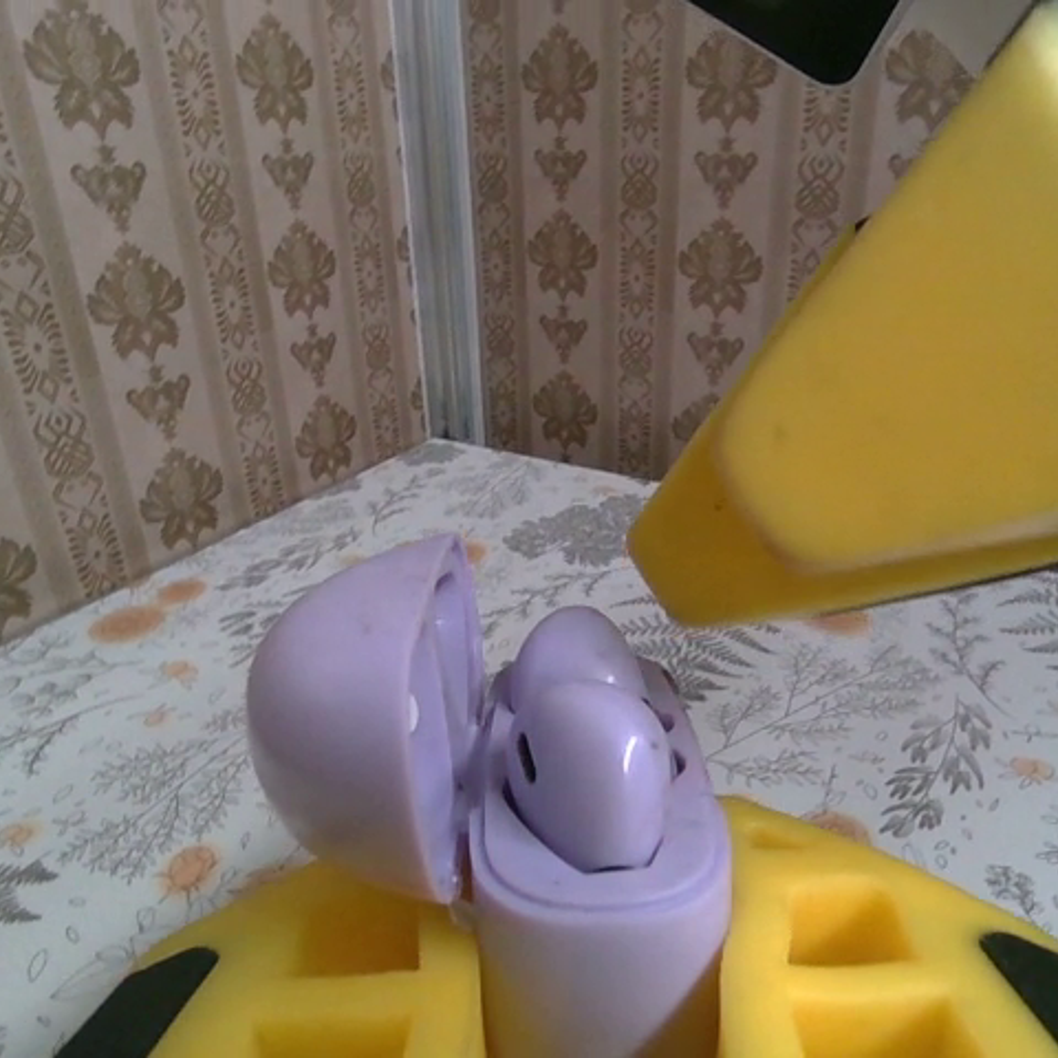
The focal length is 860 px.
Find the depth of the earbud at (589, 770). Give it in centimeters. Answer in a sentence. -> The distance between the camera and the earbud at (589, 770) comes out to 6.2 cm.
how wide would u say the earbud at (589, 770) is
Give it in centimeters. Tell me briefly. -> Edge to edge, the earbud at (589, 770) spans 1.3 cm.
